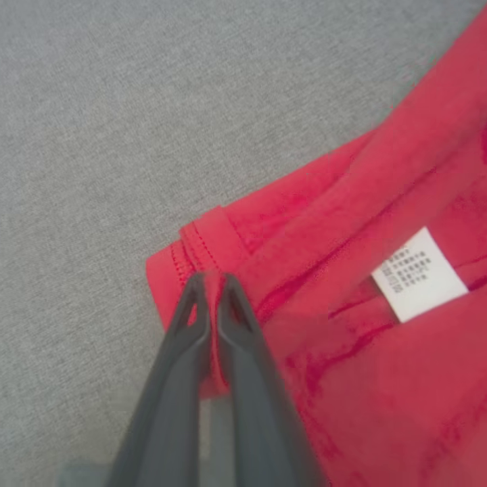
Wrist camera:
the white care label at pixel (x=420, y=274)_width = 2.7cm
